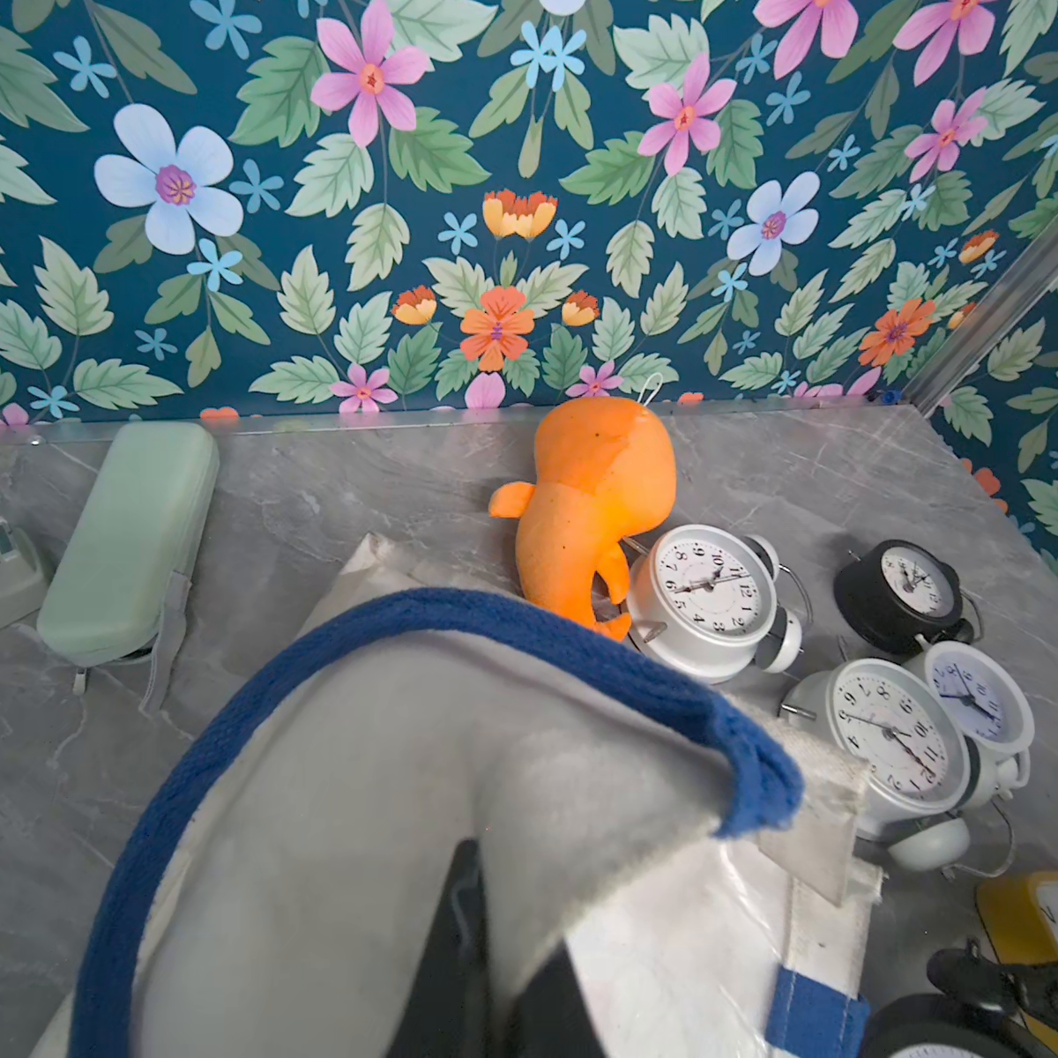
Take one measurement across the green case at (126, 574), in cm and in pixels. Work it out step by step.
Physical size ≈ 17.1 cm
Opposite edges: (99, 665), (172, 422)
Apparent size = √((172 - 99)² + (665 - 422)²) = 254 px
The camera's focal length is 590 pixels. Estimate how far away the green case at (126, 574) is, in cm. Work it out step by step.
Depth = focal length · physical size / apparent size = 590 · 17.1 / 254 = 39.7 cm
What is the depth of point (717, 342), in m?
0.624
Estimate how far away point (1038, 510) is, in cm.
65.5
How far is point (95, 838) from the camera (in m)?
0.334
